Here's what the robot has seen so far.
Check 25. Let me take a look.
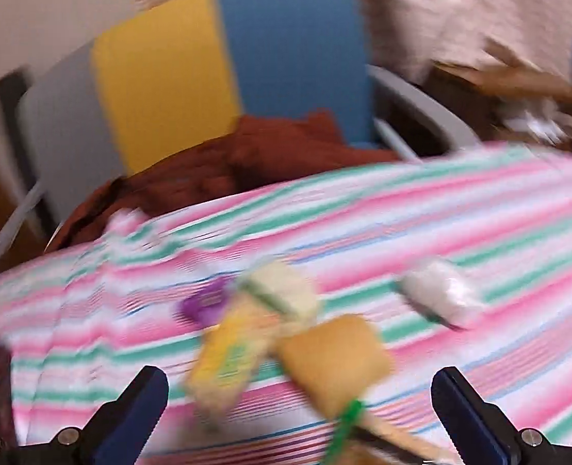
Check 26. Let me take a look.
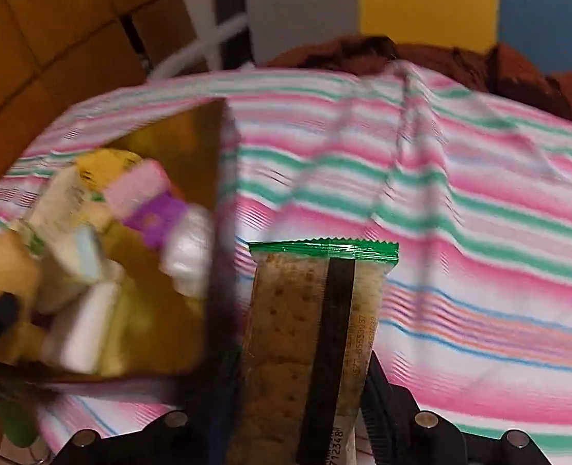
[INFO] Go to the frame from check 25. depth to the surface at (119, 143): 79.5 cm
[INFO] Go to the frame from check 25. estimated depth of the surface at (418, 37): 65.8 cm
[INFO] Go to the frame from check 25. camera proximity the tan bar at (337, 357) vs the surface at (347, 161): the tan bar at (337, 357)
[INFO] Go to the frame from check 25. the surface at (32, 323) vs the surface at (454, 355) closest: the surface at (454, 355)
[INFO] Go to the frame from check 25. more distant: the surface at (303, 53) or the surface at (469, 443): the surface at (303, 53)
